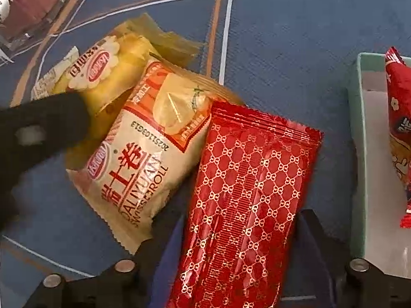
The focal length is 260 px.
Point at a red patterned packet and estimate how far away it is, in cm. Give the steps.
Location: (239, 222)
Endpoints: (187, 215), (289, 244)
Size in the image = √((289 − 187)² + (244 − 215)²) = 106 px
Actual size ≈ 4.7 cm
Depth = focal length × actual size / size in the image = 260 × 4.7 / 106 = 11.5 cm
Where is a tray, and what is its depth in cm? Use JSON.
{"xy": [356, 120], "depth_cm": 11.7}
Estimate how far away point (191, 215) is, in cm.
11.1
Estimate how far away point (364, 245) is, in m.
0.091
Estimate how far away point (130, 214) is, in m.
0.106
